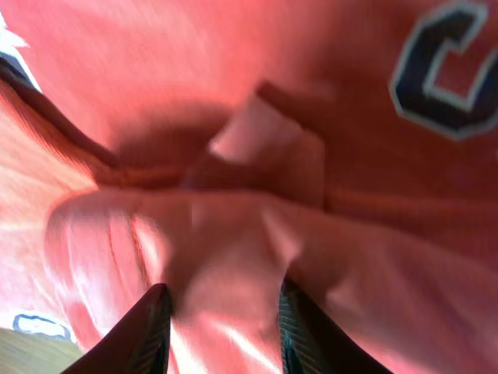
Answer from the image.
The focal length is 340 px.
(1) Please tell me the depth of the red fabric at (362, 206) as seen from the camera. I need it in centimetres. Reply in plain English.
Solution: I'd estimate 10.2cm.
(2) How far apart sideways are the gripper tips and the red fabric at (362, 206), and in what direction (centimetres)? Reply in plain English.
Solution: 4.3cm right, roughly.
(3) How far above or below the gripper's pointing line is the red fabric at (362, 206) in the wrist camera image (centimetres)? Reply in plain English.
Solution: Looks like 2.3cm up.
